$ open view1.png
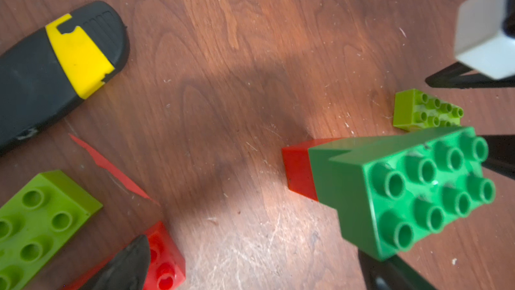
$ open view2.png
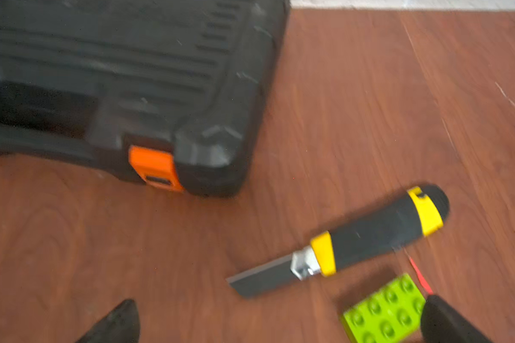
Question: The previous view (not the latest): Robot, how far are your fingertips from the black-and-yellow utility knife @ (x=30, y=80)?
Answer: 13.7 centimetres

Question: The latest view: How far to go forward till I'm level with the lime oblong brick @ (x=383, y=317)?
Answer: 7.7 centimetres

